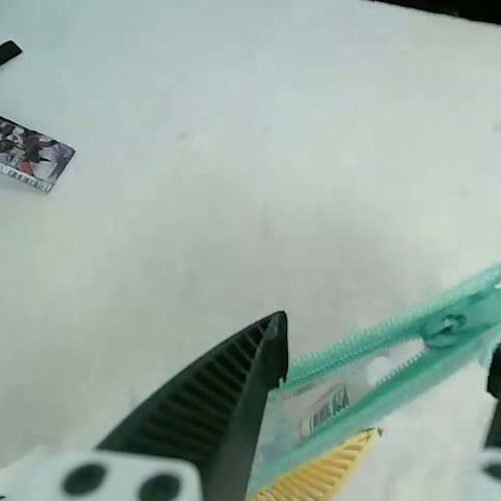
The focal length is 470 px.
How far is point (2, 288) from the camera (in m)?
0.395
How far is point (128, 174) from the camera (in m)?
0.421
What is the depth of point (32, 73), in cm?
48.1
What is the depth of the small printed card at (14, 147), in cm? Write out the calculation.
True size: about 4.5 cm
Endpoints: (4, 172), (24, 127)
Apparent size = sqrt((24 - 4)^2 + (172 - 127)^2) = 49 px
Depth = focal length * true size / apparent size = 470 * 4.5 / 49 = 43.2 cm
